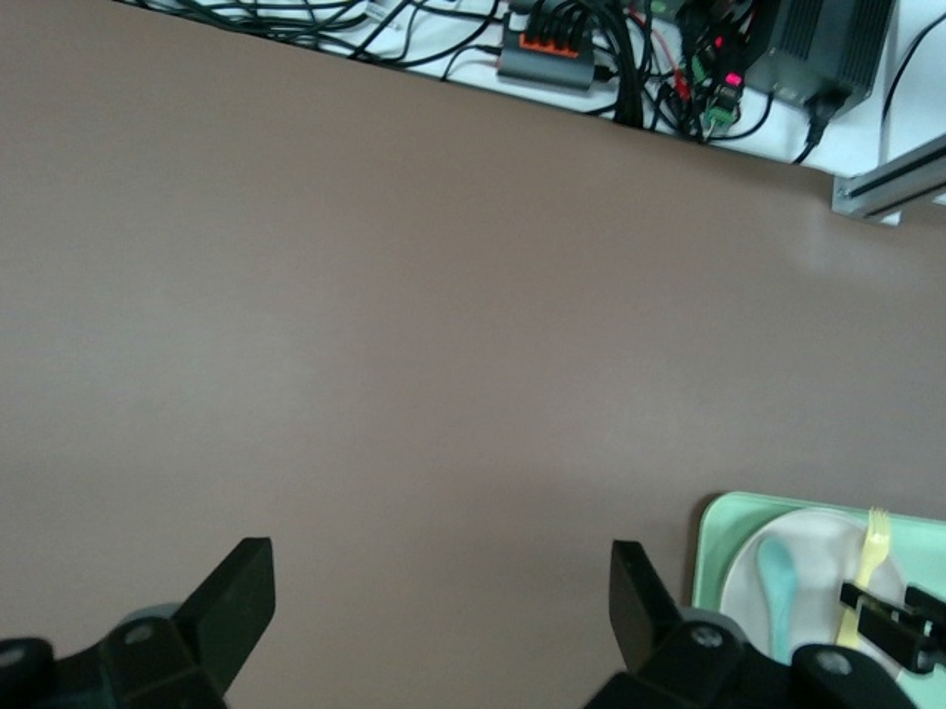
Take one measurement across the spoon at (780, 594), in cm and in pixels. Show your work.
Actual size ≈ 10.3 cm
Edges: (771, 536), (789, 647)
Size in pixels = √((789 - 771)² + (647 - 536)²) = 112 px
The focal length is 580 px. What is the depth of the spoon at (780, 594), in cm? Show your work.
Depth = focal length × actual size / size in pixels = 580 × 10.3 / 112 = 53.3 cm
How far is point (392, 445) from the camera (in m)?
0.50
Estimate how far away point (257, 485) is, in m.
0.48
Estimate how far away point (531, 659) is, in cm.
50.5
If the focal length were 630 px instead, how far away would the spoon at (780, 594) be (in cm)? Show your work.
Depth = focal length × actual size / size in pixels = 630 × 10.3 / 112 = 57.9 cm
